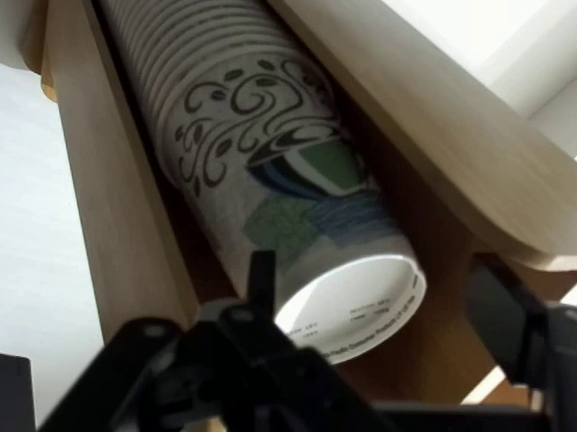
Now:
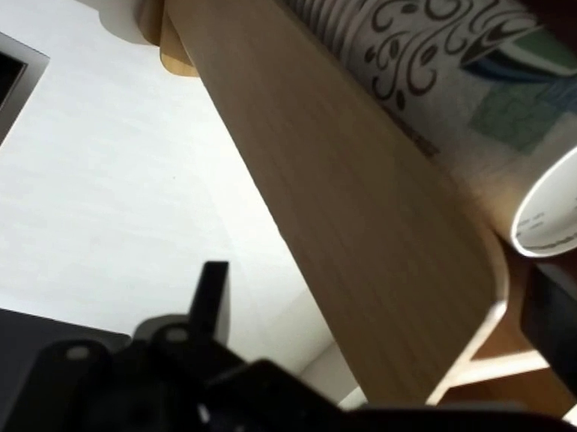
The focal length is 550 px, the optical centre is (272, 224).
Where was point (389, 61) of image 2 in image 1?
[192, 145]
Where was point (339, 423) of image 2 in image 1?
on the gripper
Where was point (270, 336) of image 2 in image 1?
hidden
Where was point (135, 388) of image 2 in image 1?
on the gripper
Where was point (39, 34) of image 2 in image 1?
out of view
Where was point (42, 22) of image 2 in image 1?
out of view
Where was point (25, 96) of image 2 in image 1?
out of view
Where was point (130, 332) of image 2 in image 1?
[29, 354]
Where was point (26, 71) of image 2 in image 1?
out of view
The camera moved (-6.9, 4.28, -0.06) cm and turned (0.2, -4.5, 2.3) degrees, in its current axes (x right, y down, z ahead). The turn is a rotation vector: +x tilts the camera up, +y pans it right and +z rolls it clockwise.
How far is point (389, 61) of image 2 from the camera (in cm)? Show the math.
Same point in image 1: (192, 145)
Lens distortion: small
With the camera's turn undone = (192, 145) rotated by (-0.2, 4.5, -2.3) degrees = (233, 150)
Disparity in x = 233 − 389 = -156 px
Pixels from centre = 233 − 272 = -39 px
Depth = (focal length × move right − pixels from centre × move ahead) / disparity = (550 × (-6.9) − (-39) × (-0.06)) / (-156) = (-3795 − 2.34) / (-156) = -3797.34 / (-156) = 24.3 cm
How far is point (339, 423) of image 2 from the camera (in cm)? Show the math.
Same point in image 1: it moves with the camera, so can't triangulate
Depth by eye ≈ 8.3 cm
